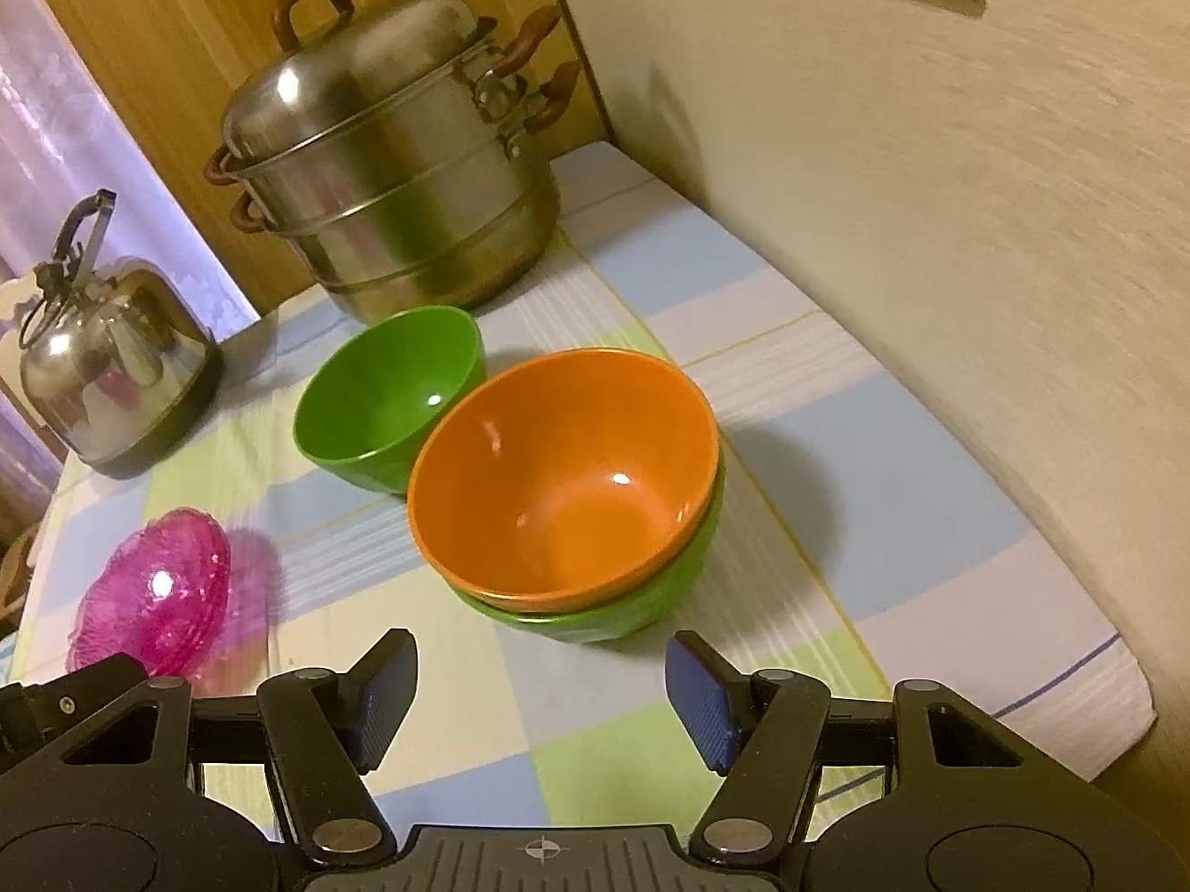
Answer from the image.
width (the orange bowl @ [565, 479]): 15.0 centimetres.
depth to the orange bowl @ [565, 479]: 38.7 centimetres.
